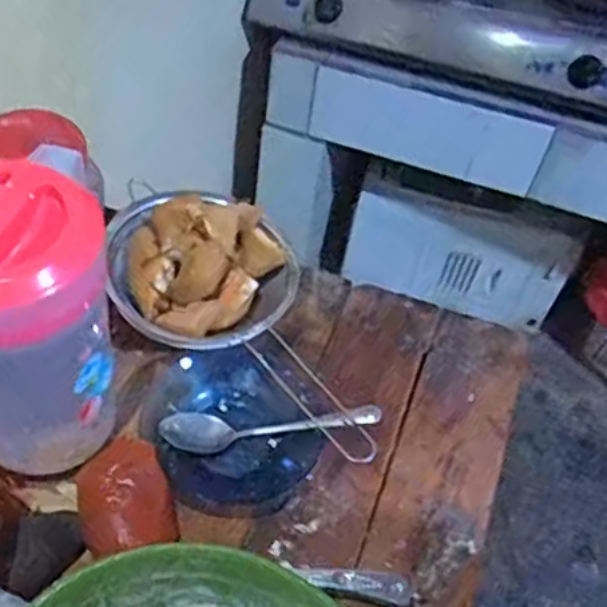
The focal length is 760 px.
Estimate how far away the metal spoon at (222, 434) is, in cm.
62.3
